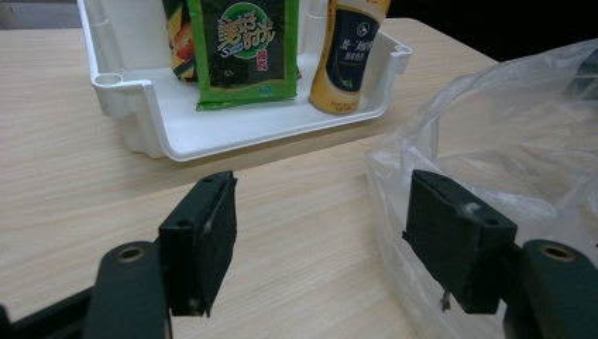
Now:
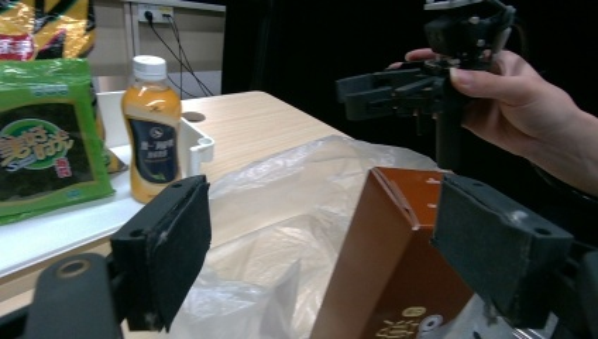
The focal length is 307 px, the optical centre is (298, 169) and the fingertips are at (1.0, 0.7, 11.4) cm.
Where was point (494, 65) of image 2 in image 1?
out of view
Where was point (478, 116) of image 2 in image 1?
out of view
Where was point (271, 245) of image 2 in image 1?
[461, 175]
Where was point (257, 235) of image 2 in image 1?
[444, 162]
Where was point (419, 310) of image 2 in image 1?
out of view
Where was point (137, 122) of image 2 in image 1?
[347, 14]
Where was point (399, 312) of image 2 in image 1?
out of view
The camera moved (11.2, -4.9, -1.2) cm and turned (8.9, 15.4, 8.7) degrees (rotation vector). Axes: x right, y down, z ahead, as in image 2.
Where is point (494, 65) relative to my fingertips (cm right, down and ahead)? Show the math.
In image 1: out of view, so can't triangulate
Depth ≈ 27.3 cm
Right of the camera ≈ 17.6 cm
Down from the camera ≈ -9.4 cm
From the fingertips = (right, down, depth) - fingertips = (17.6, -9.4, 27.3) - (1.0, 0.7, 11.4) = (16.6, -10.1, 15.9) cm
Between the fingers? no
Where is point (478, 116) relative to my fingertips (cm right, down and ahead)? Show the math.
In image 1: out of view, so can't triangulate
Depth ≈ 30.2 cm
Right of the camera ≈ 17.9 cm
Down from the camera ≈ -5.3 cm
From the fingertips = (right, down, depth) - fingertips = (17.9, -5.3, 30.2) - (1.0, 0.7, 11.4) = (16.9, -6.0, 18.8) cm
Between the fingers? no
